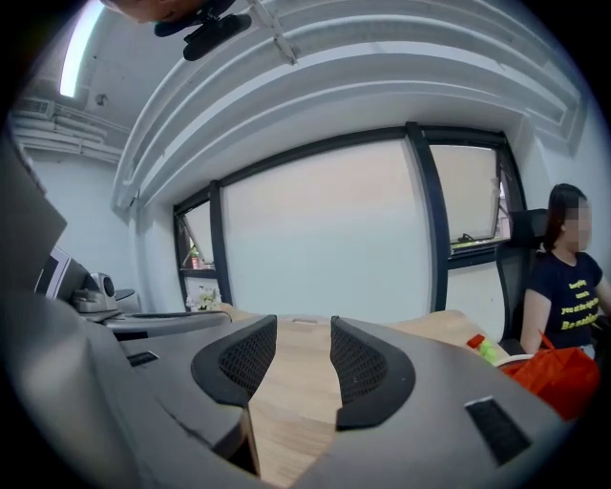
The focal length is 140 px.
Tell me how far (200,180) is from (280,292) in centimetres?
124.2

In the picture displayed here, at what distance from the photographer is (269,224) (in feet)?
3.513

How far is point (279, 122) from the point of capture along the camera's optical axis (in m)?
0.656

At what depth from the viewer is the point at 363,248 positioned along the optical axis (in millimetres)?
861

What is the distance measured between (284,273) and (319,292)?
0.285 meters

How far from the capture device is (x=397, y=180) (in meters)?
0.772

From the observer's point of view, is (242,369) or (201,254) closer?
(242,369)

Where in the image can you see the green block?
(491, 353)

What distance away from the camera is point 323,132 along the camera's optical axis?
781mm

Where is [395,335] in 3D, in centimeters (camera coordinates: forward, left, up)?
(6.7, -5.2, -5.3)

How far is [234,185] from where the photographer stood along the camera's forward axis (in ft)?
3.900

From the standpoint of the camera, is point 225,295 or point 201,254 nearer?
point 225,295

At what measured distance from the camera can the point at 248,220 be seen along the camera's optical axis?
1.139 m

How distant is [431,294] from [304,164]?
1.209m

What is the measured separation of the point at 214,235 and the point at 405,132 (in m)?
1.679

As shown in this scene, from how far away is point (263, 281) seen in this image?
3.630 ft

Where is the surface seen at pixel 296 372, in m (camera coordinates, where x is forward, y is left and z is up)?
(0.317, 0.025, -0.355)

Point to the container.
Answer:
(553, 374)
